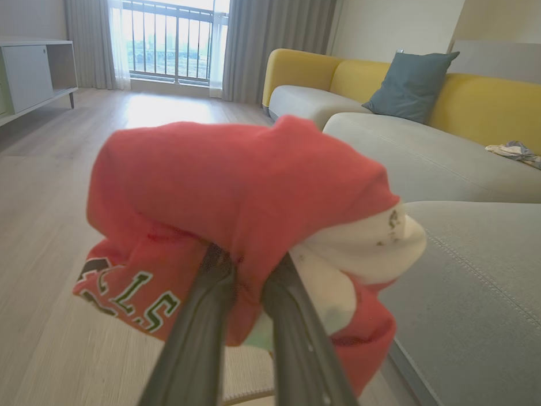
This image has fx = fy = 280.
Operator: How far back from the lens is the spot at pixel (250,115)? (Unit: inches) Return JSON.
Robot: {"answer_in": 111.0}
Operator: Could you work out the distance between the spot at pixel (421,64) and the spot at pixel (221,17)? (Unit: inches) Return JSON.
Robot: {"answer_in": 95.5}
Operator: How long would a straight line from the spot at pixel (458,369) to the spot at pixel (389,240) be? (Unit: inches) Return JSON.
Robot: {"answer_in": 19.8}
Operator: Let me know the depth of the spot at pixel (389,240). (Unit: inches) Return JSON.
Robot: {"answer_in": 4.0}
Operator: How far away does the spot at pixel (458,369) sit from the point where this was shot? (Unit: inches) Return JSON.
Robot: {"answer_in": 18.0}
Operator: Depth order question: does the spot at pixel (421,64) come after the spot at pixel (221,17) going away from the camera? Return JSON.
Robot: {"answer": false}
